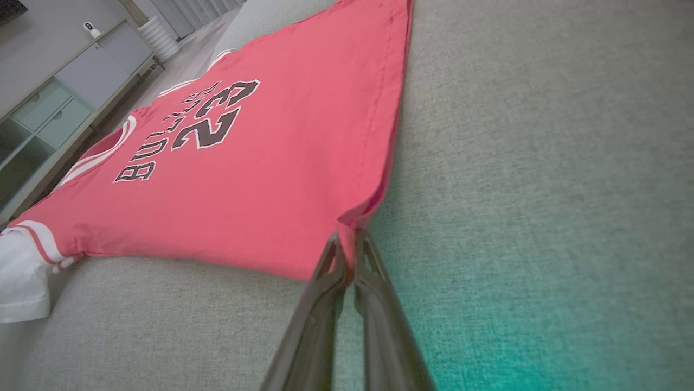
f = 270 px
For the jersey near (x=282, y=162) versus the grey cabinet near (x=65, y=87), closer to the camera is the jersey.
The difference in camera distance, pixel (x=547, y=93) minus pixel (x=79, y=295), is -7.9 cm.
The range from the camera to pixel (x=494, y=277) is 9.8 cm.
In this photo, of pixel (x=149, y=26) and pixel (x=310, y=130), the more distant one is pixel (x=149, y=26).
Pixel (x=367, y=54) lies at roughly 19.5 cm from the camera.
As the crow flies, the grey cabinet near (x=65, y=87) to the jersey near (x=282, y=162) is 264.4 cm.
